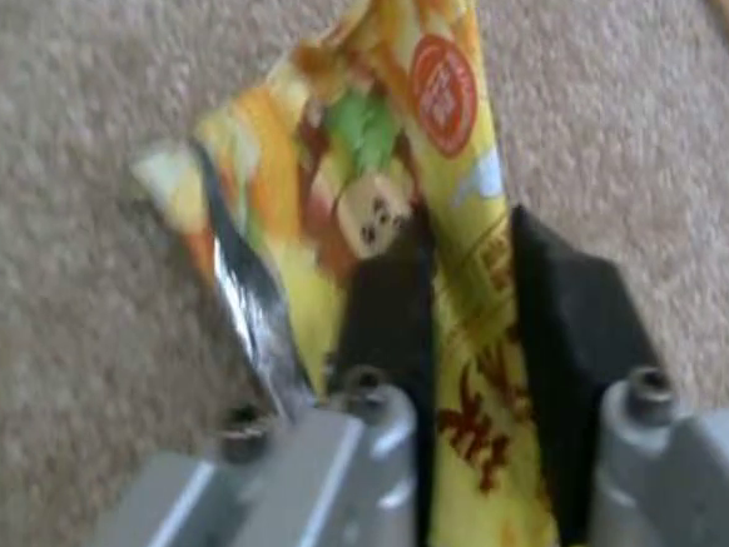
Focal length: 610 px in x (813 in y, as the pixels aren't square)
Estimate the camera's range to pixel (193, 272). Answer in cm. 12.4 cm.
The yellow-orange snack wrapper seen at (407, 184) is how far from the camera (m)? 0.122 m.
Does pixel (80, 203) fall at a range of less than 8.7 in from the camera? Yes.
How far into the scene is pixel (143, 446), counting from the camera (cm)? 11.2 cm.
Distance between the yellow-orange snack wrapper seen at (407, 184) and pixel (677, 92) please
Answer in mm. 150 mm.
